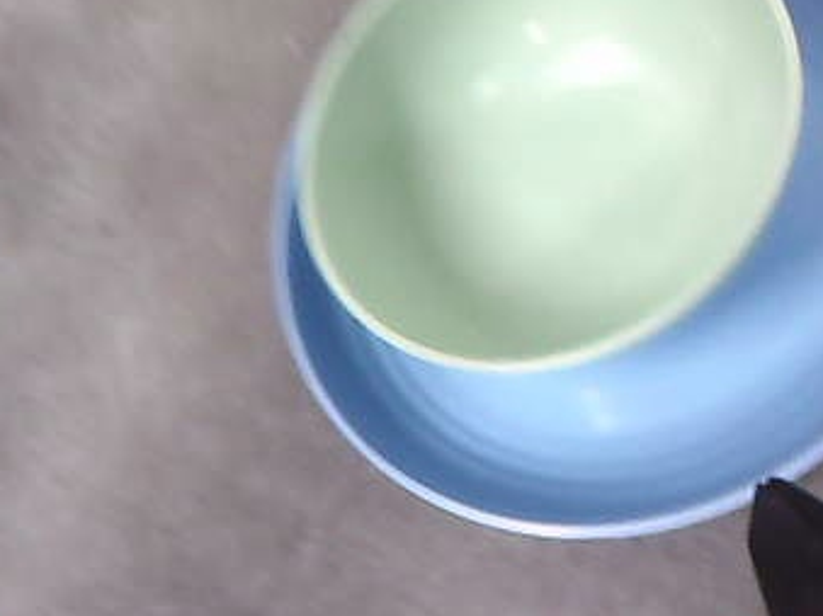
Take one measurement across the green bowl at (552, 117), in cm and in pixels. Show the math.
Physical size ≈ 13.7 cm
Opposite edges: (299, 127), (797, 127)
Size in the image = 797 − 299 = 498 px
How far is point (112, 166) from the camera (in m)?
0.439
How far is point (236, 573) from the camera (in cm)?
35.7
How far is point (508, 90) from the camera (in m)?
0.352
